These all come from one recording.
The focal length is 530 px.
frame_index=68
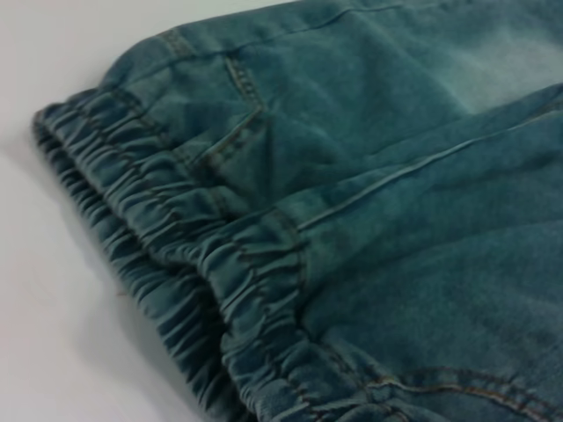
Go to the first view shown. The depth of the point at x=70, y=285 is 21.3 cm.
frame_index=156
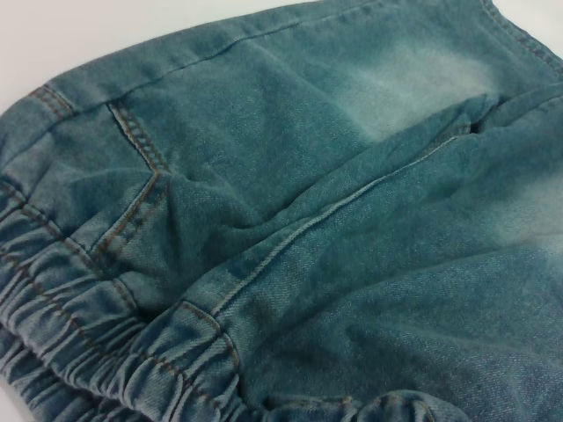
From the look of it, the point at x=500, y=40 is 47.9 cm from the camera.
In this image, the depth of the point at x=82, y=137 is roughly 28.1 cm.
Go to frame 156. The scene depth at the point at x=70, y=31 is 33.4 cm.
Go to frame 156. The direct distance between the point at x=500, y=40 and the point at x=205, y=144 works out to 32.0 cm.
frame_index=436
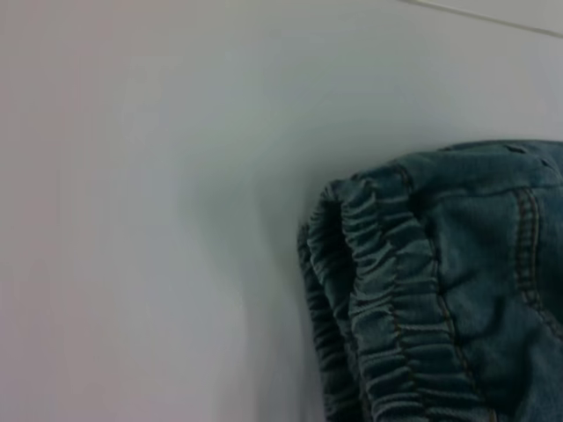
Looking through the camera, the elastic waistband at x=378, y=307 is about 21.3 cm away.
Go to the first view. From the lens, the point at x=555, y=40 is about 42.2 cm away.
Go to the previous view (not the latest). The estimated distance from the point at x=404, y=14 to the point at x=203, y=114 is 23.3 cm.
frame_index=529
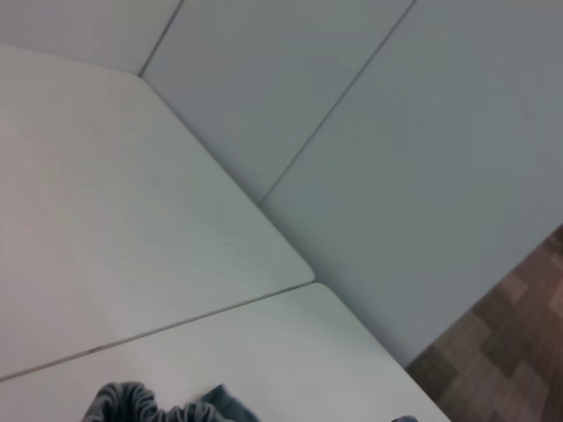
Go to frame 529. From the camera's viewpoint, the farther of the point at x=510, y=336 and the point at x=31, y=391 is the point at x=510, y=336.
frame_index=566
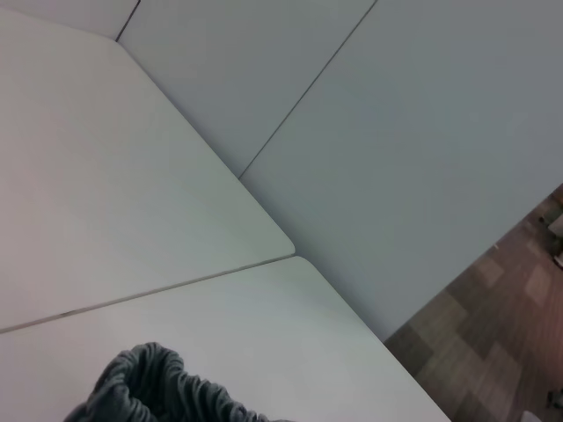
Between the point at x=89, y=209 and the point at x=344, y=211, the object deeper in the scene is the point at x=344, y=211.
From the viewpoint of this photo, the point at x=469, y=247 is 79.4 cm away.
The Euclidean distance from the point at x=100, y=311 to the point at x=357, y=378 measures 36.4 cm.
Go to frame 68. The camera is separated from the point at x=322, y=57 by 31.5 cm.
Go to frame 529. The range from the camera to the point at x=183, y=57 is 107.9 cm.
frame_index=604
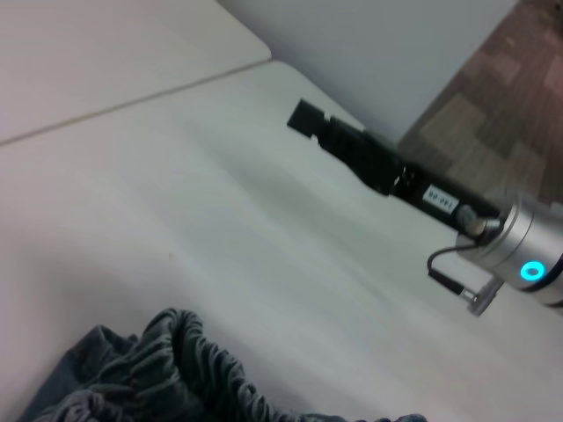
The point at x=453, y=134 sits 270.1 cm from the camera.
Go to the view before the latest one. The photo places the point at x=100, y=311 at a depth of 53.4 cm.
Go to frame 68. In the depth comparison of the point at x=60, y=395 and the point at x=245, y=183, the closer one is the point at x=60, y=395.
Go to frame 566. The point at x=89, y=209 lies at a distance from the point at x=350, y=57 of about 46.9 cm.
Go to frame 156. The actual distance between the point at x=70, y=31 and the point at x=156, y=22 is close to 5.7 cm.
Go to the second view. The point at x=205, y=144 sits 29.8 cm from the camera.
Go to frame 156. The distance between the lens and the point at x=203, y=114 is 31.3 cm.
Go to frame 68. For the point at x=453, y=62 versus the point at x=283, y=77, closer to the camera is the point at x=283, y=77.
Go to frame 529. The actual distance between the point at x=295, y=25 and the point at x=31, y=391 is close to 71.8 cm.
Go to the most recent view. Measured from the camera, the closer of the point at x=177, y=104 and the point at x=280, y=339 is the point at x=280, y=339.
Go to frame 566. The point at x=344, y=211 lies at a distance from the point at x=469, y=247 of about 20.0 cm.
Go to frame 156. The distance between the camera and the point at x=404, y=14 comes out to 45.3 cm.
